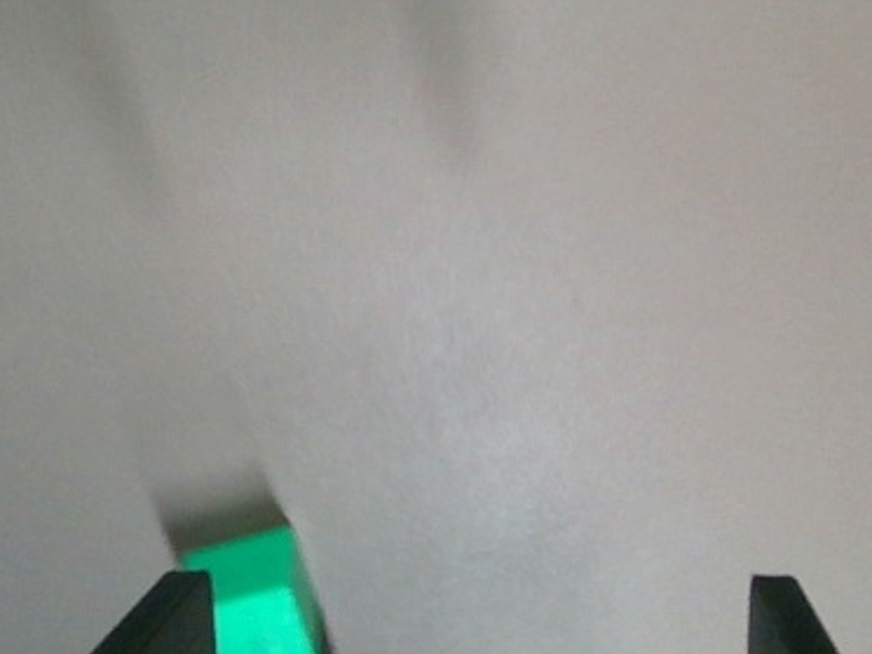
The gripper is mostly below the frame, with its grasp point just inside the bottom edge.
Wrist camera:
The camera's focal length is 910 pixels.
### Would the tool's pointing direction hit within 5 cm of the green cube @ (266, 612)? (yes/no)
no

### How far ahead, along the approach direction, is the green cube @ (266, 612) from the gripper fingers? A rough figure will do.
11 cm

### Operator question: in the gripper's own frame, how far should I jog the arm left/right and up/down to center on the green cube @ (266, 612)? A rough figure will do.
left 7 cm and down 5 cm

